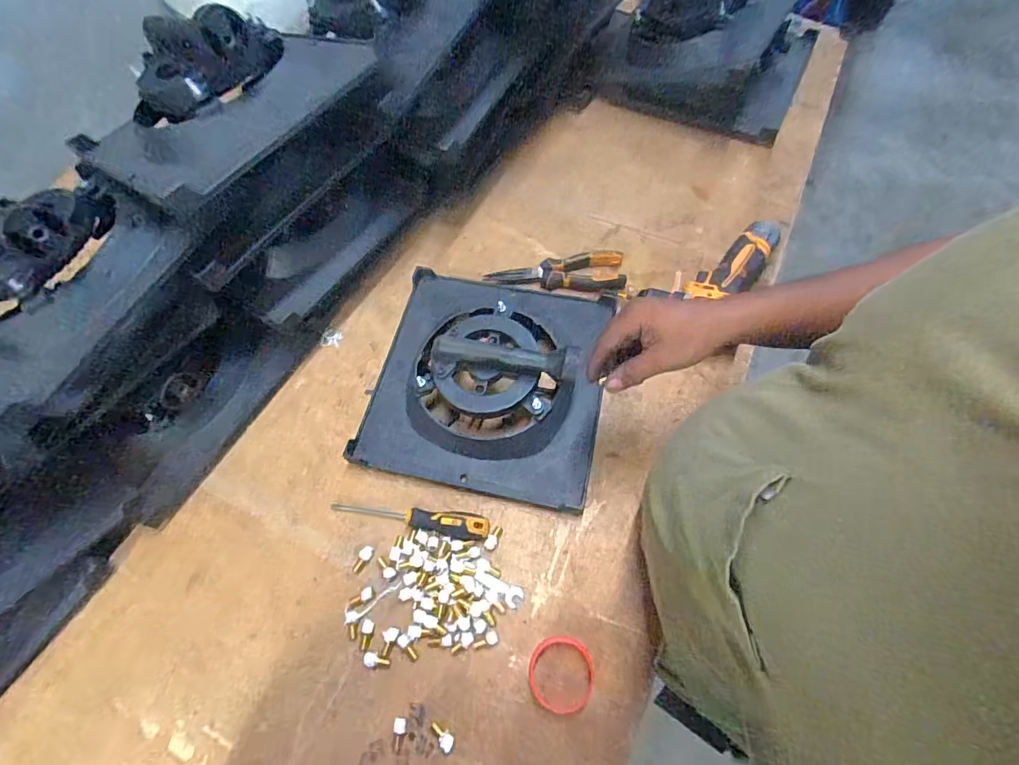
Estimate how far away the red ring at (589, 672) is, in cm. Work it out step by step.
Edges: (561, 635), (561, 716)
Physical size across the view ~ 8.6 cm
Size in the image = 716 - 635 = 81 px
Focal length ~ 470 px
Distance from the camera = focal length * physical size / size in the image = 470 * 8.6 / 81 = 49.9 cm
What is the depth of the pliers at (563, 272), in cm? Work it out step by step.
Edges: (483, 276), (626, 276)
Physical size across the view ~ 21.6 cm
Size in the image = 626 - 483 = 143 px
Distance from the camera = focal length * physical size / size in the image = 470 * 21.6 / 143 = 71.0 cm
